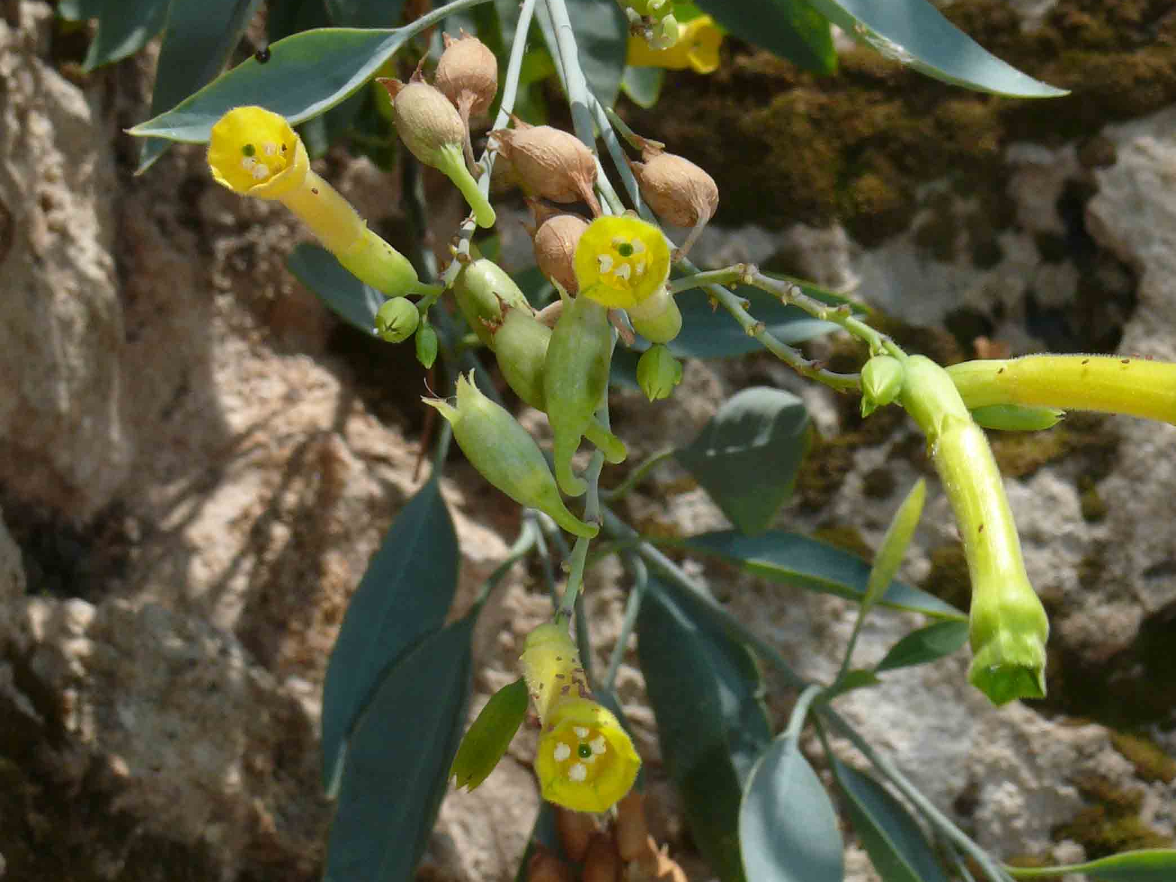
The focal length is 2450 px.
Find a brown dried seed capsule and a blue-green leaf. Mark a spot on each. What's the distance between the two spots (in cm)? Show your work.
Brown dried seed capsule: pixel (551, 164), depth ≈ 23.4 cm
Blue-green leaf: pixel (391, 803), depth ≈ 31.6 cm
Gap across the image ≈ 8.0 cm
Depth gap = 31.6 − 23.4 = 8.2 cm
Total distance = √(gap across the image² + depth gap²) = √(8.0² + 8.2²) = 11.5 cm
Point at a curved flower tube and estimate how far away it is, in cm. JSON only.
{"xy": [1144, 394], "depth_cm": 23.9}
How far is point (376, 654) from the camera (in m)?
0.33
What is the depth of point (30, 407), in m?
0.34
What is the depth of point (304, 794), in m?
0.35
